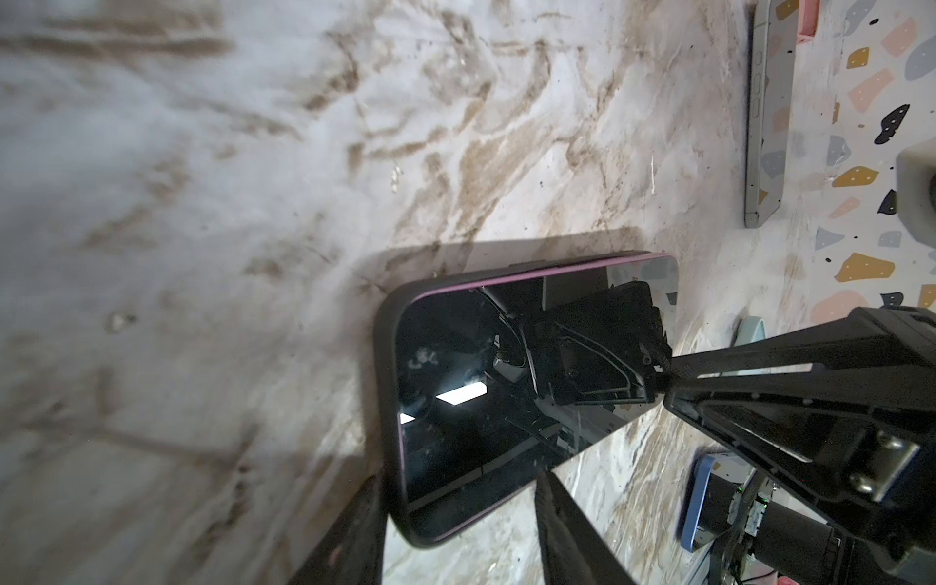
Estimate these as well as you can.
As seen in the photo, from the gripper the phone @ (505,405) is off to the right.
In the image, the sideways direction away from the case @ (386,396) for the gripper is right.
